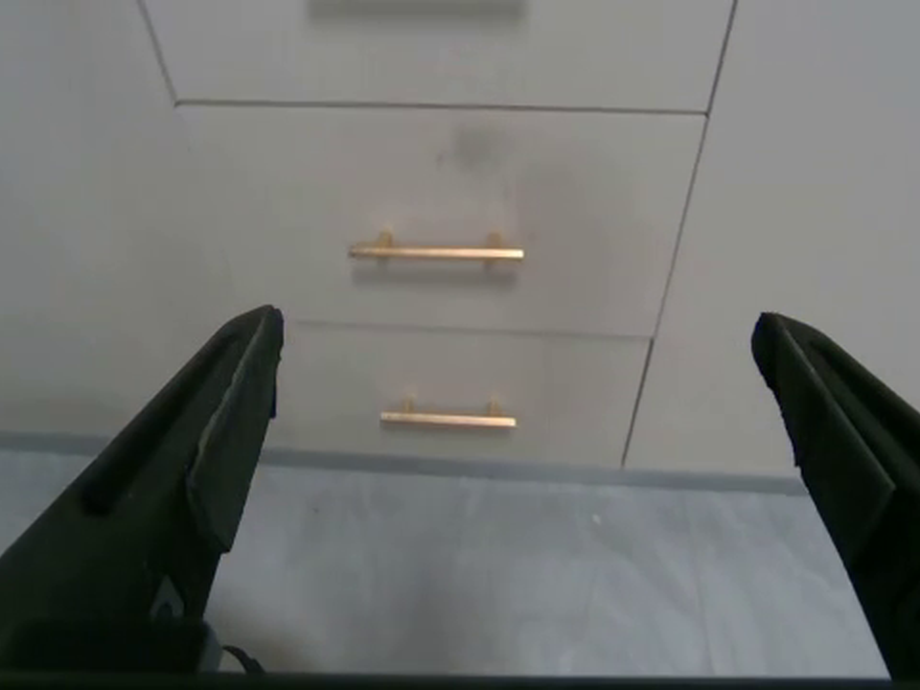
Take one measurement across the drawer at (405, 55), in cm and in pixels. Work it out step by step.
Physical span ≈ 40.5 cm
Opposite edges: (163, 55), (717, 55)
Span in pixels = 717 − 163 = 554 px
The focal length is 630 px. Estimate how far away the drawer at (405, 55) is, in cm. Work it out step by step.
Distance = focal length × physical span ÷ span in pixels = 630 × 40.5 ÷ 554 = 46.1 cm
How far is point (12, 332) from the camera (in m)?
0.725
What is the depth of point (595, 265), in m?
0.581
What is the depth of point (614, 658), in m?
0.679
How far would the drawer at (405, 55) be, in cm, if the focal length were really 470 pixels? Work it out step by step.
Distance = focal length × physical span ÷ span in pixels = 470 × 40.5 ÷ 554 = 34.4 cm
